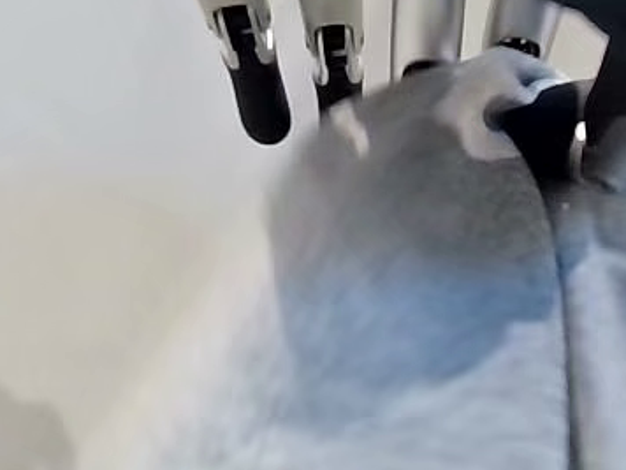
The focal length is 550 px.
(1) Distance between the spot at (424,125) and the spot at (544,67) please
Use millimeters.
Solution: 23 millimeters.
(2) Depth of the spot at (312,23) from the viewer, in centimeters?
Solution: 15.2 centimeters.
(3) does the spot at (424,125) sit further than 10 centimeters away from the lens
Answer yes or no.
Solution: No.
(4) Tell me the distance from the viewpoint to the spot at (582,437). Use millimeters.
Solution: 61 millimeters.
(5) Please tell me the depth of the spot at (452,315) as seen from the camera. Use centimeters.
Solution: 7.2 centimeters.
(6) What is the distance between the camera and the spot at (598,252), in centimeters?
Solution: 7.5 centimeters.
